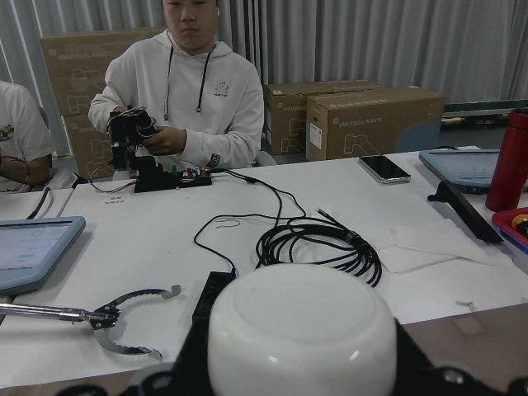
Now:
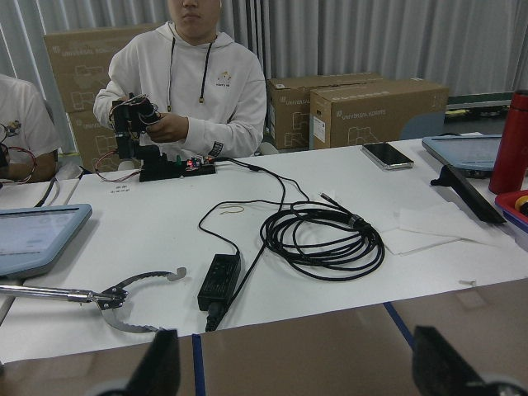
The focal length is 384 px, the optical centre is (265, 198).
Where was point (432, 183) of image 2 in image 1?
[429, 199]
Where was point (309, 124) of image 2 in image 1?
[306, 130]
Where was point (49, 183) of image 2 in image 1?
[42, 193]
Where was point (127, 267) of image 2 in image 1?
[120, 284]
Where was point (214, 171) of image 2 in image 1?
[210, 182]
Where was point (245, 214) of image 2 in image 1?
[241, 228]
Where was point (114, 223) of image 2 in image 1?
[108, 237]
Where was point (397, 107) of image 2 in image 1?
[393, 115]
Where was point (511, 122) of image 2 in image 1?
[509, 141]
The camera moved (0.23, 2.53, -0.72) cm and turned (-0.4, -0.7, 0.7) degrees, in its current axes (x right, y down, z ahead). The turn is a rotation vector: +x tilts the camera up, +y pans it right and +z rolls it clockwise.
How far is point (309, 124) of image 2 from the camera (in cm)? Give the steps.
Same point in image 1: (306, 130)
Lens distortion: small
With the camera's turn undone = (306, 130) rotated by (0.4, 0.7, -0.7) degrees = (310, 127)
Disparity in y = 127 - 124 = 3 px, too small to triangulate
Estimated depth ~ 291.3 cm
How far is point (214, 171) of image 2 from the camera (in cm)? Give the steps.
Same point in image 1: (210, 182)
Lens distortion: small
With the camera's turn undone = (210, 182) rotated by (0.4, 0.7, -0.7) degrees = (215, 180)
Disparity in y = 180 - 171 = 9 px, too small to triangulate
Estimated depth ~ 101.8 cm
